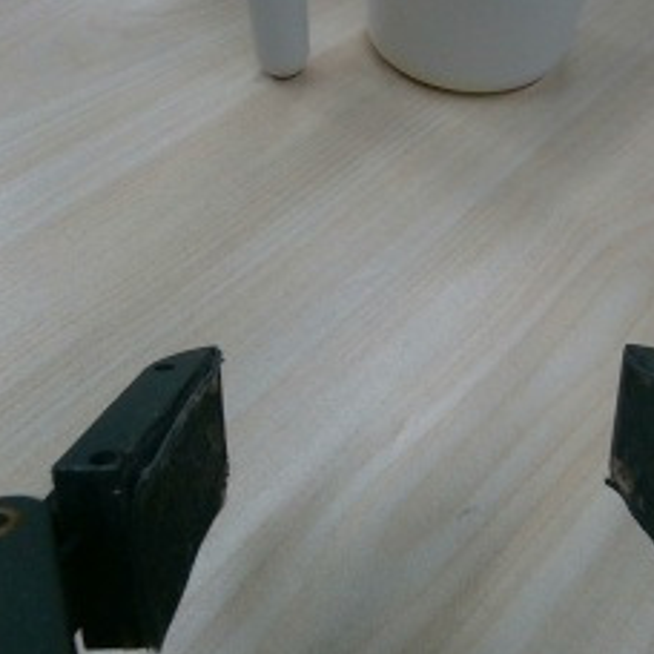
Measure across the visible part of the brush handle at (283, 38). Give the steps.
Actual span ≈ 1.6 cm
Endpoints: (256, 38), (308, 38)
Span in pixels = 308 − 256 = 52 px
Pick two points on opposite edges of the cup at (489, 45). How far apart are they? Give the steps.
Actual span ≈ 6.4 cm
Endpoints: (371, 45), (569, 45)
Span in pixels = 569 − 371 = 198 px
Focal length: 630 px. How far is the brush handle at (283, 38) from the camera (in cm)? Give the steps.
Distance from the camera = focal length × actual span ÷ span in pixels = 630 × 1.6 ÷ 52 = 19.4 cm
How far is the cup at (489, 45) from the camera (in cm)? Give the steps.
Distance from the camera = focal length × actual span ÷ span in pixels = 630 × 6.4 ÷ 198 = 20.4 cm
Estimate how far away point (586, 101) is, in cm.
20.7
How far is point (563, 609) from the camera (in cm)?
12.0
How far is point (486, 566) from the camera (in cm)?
12.4
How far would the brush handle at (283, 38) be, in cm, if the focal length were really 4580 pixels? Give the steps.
Distance from the camera = focal length × actual span ÷ span in pixels = 4580 × 1.6 ÷ 52 = 140.9 cm
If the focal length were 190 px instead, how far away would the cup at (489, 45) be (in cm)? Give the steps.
Distance from the camera = focal length × actual span ÷ span in pixels = 190 × 6.4 ÷ 198 = 6.1 cm
